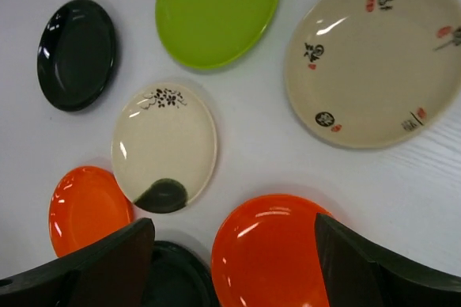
> Checking: how far is the cream round plate located at 378,59 from my camera right now, in cm? Just the number.
28.2
> Sideways, where's the cream round plate located at 378,59 compared to the fingertips, in cm?
right by 12.8
> Is the glossy black plate located at 77,49 left or right of the robot hand?
left
> Determine the axial distance between the fingertips and the glossy black plate located at 77,49. Give it in cm. Just the number.
33.7
